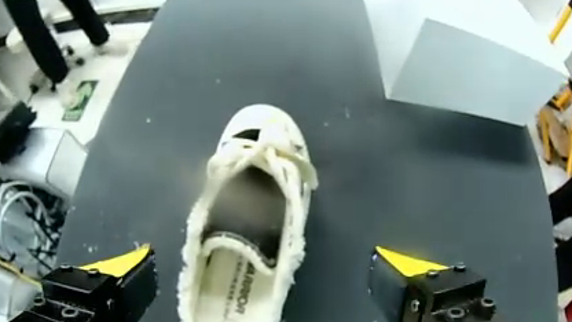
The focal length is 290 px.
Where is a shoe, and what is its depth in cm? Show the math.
Position in the image: (245, 231)
Opposite edges: (188, 229), (303, 251)
Apparent size = √((303 - 188)² + (251 - 229)²) = 117 px
Real size ≈ 7.7 cm
Depth = focal length · real size / apparent size = 290 · 7.7 / 117 = 19.1 cm
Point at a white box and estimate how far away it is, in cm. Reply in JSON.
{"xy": [462, 48], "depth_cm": 27.1}
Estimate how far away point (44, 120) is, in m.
1.284
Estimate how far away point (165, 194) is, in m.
0.302
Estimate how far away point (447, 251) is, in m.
0.268
